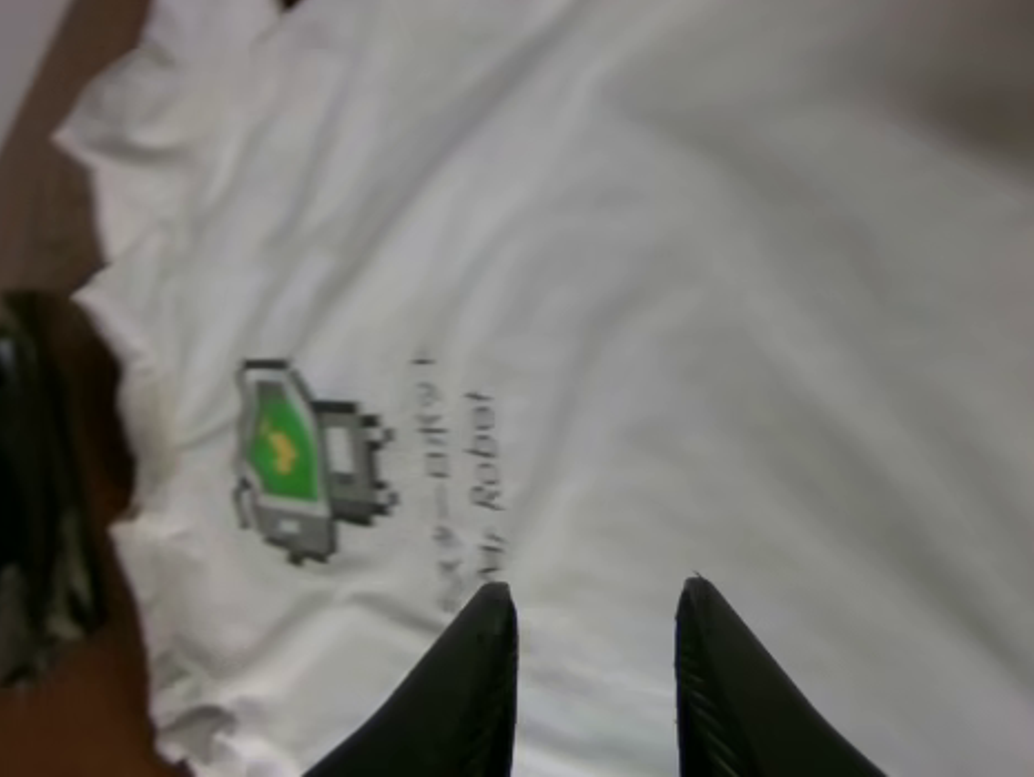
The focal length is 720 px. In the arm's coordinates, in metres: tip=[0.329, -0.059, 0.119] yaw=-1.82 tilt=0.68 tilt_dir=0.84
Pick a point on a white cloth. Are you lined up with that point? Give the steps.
White cloth: at (890, 380)
Spot straight below the gripper: (871, 452)
Offset right in the picture ~ 0.004 m
Offset up in the picture ~ 0.021 m
Picture right, in the arm's axes = (cos(yaw), sin(yaw)) = (cos(-1.82), sin(-1.82)) = (-0.247, -0.969)
Picture up, in the arm's axes = (-sin(yaw), cos(yaw)) = (0.969, -0.247)
Move = offset right * picture right + offset up * picture up = 0.004 * (-0.247, -0.969) + 0.021 * (0.969, -0.247) = (0.019, -0.009) m
Target = tip + move = (0.329, -0.059) + (0.019, -0.009) = (0.348, -0.068) m
Distance to move = sqrt(0.019**2 + (-0.009)**2) = 0.021 m
Lined up (within 0.02 m)? 0.021 >= 0.02, so no
